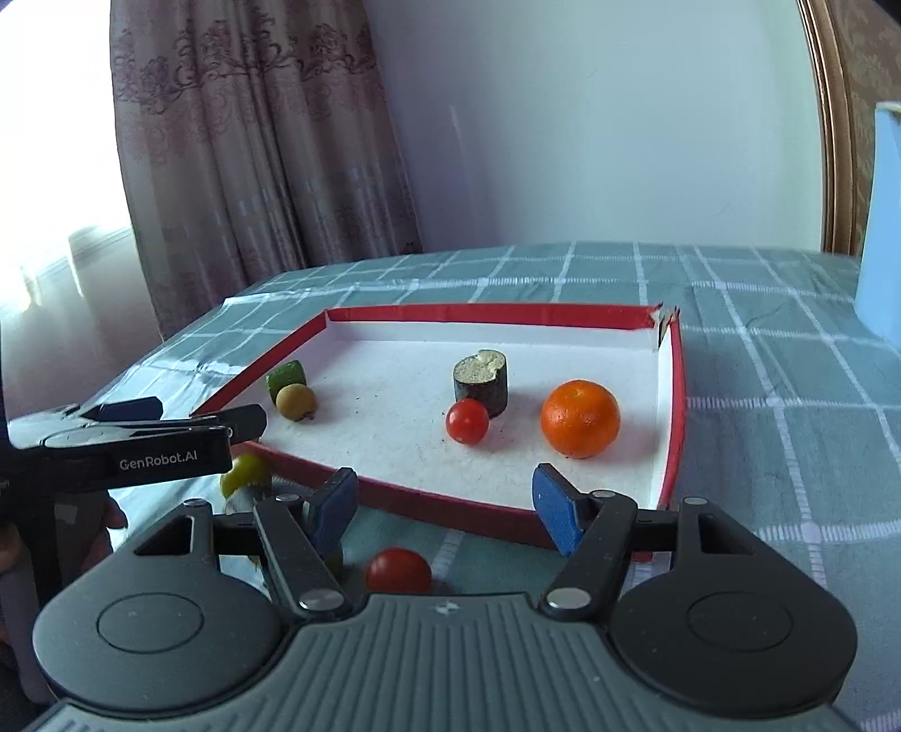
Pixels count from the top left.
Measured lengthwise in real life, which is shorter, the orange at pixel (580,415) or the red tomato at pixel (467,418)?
red tomato
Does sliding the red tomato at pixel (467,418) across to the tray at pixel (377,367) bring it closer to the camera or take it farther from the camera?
farther
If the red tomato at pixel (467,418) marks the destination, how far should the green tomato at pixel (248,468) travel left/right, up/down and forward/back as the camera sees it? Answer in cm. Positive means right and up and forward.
(12.8, 3.0, 1.8)
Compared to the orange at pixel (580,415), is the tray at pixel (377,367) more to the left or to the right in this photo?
left
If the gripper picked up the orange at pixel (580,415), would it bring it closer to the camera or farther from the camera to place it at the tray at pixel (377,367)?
farther
